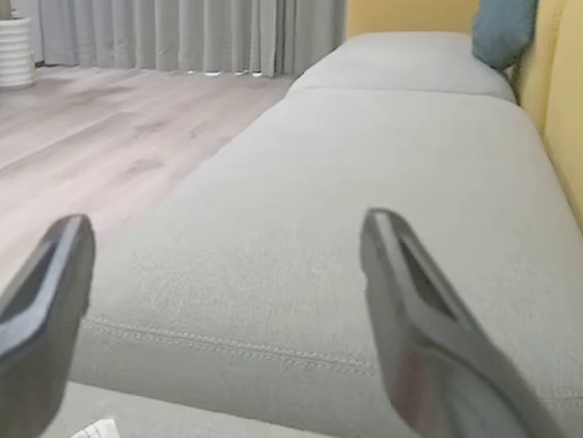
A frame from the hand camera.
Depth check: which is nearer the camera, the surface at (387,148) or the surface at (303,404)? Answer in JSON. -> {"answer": "surface at (303,404)"}
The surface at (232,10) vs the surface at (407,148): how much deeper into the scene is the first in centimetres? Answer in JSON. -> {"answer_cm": 268.2}
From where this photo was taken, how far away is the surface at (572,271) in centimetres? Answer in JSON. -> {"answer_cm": 72.5}
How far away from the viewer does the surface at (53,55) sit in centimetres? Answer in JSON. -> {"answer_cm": 408.3}
